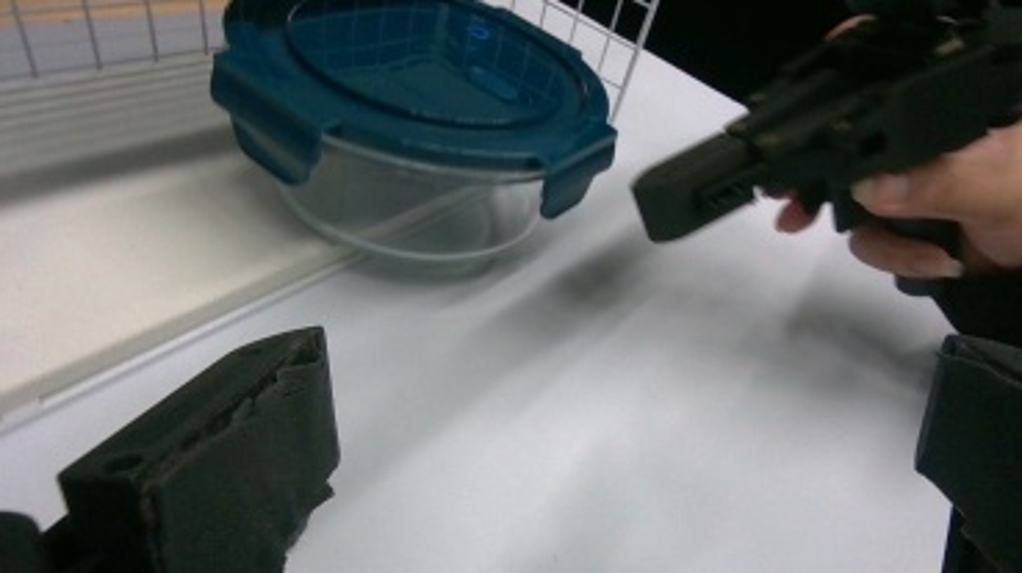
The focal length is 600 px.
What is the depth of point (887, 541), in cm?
24.3
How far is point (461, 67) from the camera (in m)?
0.273
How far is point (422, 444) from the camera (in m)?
0.212
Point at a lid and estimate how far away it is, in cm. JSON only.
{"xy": [372, 59], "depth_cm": 25.4}
